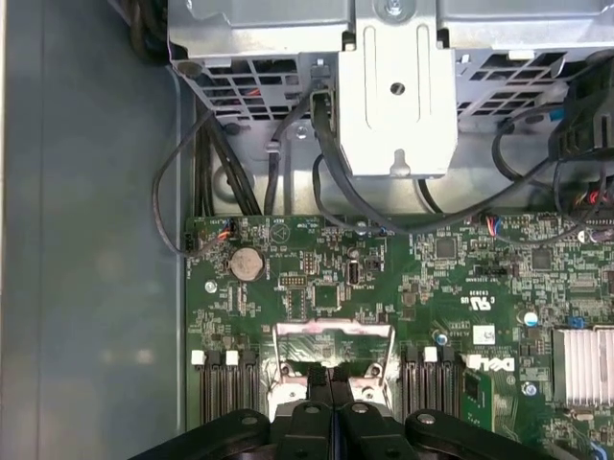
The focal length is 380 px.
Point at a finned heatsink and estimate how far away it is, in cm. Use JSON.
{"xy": [582, 352], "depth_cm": 22.0}
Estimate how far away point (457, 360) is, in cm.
22.5
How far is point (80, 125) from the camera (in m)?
0.134
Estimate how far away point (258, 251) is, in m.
0.235
